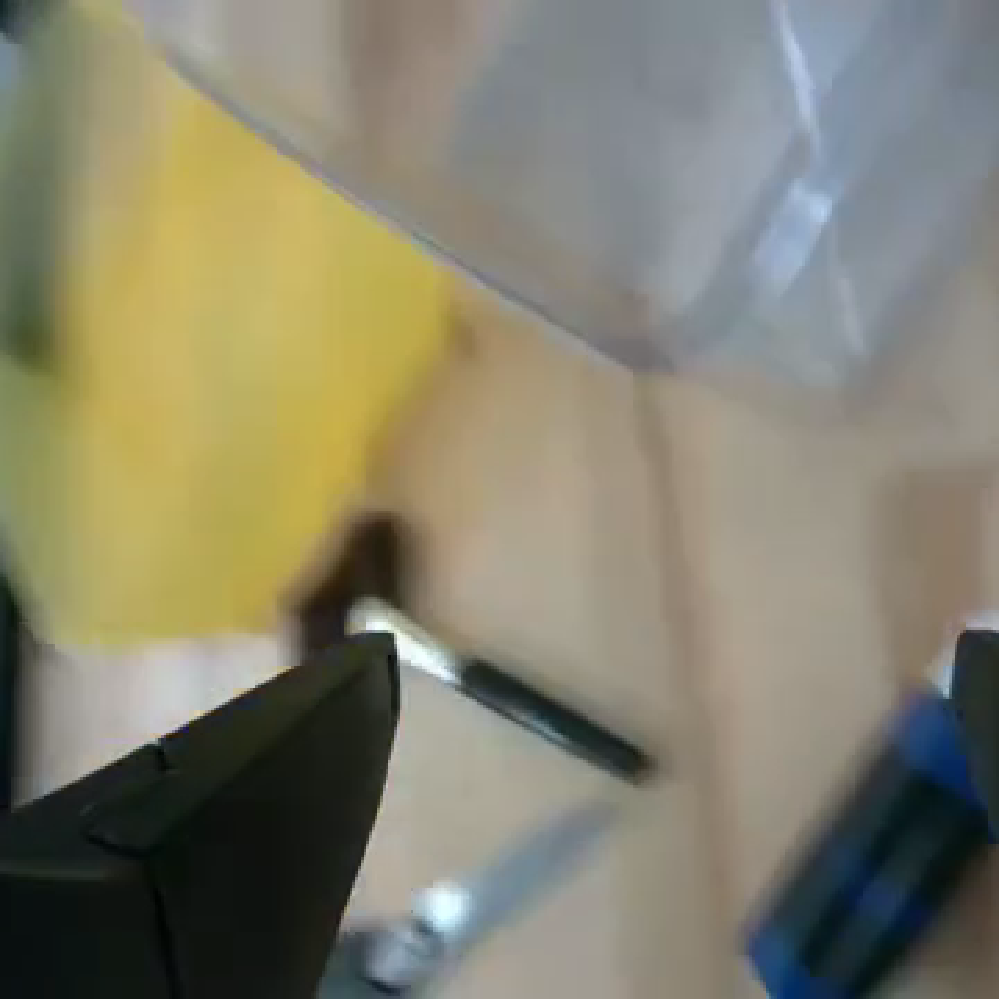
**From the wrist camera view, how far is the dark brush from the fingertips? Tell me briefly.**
Around 0.180 meters, I'd say.

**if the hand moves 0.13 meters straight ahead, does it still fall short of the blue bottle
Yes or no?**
no

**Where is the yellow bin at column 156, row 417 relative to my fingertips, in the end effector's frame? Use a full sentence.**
The gripper should go 0.215 meters to the left, 0.047 meters down and 0.307 meters forward.

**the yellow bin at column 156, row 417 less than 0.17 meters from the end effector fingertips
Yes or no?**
no

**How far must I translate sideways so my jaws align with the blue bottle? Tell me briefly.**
Maybe 0.053 meters to the right.

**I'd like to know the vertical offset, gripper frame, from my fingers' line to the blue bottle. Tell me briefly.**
Moving 0.084 meters down aligns it.

